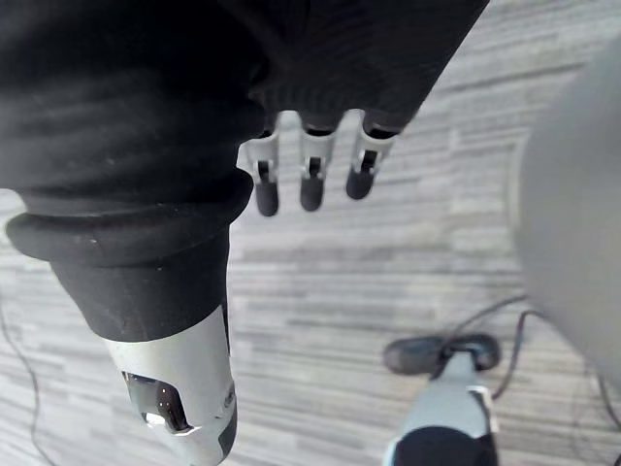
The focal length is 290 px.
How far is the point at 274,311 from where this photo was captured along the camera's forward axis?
0.725m

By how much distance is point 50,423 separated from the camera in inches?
44.87

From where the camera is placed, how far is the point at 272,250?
72.1cm

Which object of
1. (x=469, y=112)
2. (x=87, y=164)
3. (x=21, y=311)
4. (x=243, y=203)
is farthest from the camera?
(x=21, y=311)

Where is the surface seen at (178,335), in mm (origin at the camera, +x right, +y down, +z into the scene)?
(-29, 22, 69)

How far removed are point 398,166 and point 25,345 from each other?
1558mm

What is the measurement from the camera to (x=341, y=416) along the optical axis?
2.184 feet

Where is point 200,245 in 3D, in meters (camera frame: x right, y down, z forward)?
(-0.022, 0.001, 0.063)

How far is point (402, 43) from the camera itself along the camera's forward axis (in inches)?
2.92

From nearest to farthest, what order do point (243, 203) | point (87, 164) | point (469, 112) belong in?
1. point (87, 164)
2. point (243, 203)
3. point (469, 112)

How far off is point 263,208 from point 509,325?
1.833 ft

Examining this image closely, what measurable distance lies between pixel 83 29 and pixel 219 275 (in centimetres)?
5.2

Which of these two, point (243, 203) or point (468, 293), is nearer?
point (243, 203)

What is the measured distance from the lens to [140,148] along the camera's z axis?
4.7 centimetres

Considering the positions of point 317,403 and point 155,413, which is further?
point 317,403

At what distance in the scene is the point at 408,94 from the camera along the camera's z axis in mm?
94

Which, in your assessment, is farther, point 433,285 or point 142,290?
point 433,285

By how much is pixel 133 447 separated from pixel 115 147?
4.057ft

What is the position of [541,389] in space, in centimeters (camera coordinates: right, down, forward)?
(42.9, 26.2, 51.2)

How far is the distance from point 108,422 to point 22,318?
605 millimetres

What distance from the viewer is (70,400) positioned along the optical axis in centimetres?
107.6

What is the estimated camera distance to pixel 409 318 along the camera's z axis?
0.597 m

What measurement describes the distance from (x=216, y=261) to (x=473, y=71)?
661 millimetres
